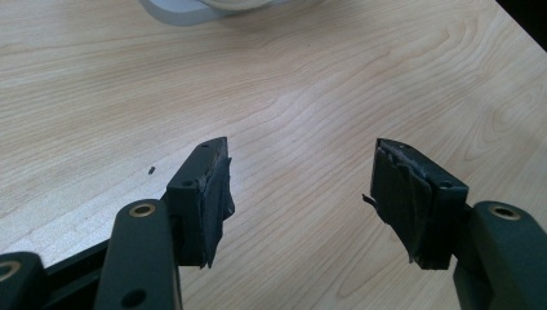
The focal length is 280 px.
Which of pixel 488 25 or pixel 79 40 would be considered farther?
pixel 488 25

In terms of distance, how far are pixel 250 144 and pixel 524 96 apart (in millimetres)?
380

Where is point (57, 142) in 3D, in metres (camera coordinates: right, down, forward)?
(-0.115, -0.007, 0.148)

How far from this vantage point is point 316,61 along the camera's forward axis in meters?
0.246

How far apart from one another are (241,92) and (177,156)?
6.8 centimetres

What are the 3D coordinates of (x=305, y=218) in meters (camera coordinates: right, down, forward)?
(0.020, 0.041, 0.179)

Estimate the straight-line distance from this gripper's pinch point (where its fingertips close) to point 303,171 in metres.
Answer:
0.083

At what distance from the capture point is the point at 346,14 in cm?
29.3

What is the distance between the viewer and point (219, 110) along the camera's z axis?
7.52 inches

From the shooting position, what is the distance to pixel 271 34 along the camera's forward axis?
24.1 centimetres

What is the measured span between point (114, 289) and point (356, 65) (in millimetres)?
263

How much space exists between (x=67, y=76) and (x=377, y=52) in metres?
0.264

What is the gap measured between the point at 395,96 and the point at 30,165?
10.80 inches

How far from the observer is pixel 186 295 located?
0.456 ft

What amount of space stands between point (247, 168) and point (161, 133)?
5.6 cm

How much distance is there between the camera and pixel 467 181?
0.813 ft

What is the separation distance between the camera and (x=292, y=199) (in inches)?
7.13

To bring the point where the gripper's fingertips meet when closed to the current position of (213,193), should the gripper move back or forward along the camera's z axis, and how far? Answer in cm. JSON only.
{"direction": "back", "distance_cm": 2.9}

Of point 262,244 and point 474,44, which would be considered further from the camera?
point 474,44

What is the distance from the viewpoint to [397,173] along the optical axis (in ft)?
0.287

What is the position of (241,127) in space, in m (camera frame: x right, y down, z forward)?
(-0.022, -0.019, 0.191)

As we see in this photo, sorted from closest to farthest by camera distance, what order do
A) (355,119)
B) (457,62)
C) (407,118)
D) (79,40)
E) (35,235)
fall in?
(35,235), (79,40), (355,119), (407,118), (457,62)

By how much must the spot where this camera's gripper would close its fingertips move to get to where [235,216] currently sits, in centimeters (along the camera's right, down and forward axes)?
(-3.2, 3.4, 5.3)

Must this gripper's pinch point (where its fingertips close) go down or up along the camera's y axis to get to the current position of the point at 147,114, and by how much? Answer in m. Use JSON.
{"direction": "up", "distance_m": 0.027}

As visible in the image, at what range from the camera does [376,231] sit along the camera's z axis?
0.193 metres

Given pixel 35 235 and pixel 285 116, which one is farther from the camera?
pixel 285 116

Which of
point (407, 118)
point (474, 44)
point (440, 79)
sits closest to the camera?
point (407, 118)
